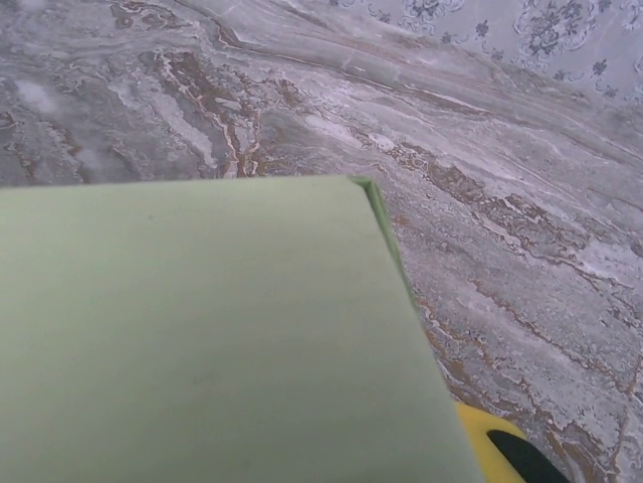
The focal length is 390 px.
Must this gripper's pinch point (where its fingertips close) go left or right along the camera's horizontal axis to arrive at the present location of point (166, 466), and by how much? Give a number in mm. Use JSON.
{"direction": "left", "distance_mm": 24}

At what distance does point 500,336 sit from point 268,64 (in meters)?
0.22

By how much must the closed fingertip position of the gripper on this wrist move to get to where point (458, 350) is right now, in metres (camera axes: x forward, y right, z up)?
(0.062, 0.053, -0.008)

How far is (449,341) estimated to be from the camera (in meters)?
0.16

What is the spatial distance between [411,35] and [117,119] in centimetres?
27.6

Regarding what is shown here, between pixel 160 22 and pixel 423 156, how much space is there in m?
0.21

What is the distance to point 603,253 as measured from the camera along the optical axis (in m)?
0.21

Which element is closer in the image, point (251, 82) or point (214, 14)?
point (251, 82)

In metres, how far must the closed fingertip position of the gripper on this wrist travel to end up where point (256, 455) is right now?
0.04

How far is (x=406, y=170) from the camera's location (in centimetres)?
22.4

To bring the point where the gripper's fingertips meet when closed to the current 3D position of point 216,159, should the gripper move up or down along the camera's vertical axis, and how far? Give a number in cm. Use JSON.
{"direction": "up", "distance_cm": 7.7}

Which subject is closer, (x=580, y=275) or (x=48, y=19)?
(x=580, y=275)

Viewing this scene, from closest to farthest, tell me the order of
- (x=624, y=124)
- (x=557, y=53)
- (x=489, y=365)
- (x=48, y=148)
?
(x=489, y=365) → (x=48, y=148) → (x=624, y=124) → (x=557, y=53)

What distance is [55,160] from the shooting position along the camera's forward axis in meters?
0.18

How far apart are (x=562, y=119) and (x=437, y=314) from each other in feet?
0.79

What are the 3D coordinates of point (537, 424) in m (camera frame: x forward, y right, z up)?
(0.142, 0.078, -0.067)

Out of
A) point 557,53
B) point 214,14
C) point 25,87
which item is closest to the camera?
point 25,87

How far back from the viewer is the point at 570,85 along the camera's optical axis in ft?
1.19

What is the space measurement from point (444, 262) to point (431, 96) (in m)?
0.16

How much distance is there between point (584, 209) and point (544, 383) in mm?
133

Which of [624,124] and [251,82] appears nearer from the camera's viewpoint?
[251,82]

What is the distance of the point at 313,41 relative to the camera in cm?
30.8

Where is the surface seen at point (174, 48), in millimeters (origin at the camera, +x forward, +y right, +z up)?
(259, -99, 128)

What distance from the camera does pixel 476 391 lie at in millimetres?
146

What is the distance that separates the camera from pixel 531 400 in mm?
148

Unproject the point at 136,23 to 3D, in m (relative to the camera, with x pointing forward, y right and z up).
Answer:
(0.269, -0.130, 0.151)

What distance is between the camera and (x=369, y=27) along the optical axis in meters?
0.35
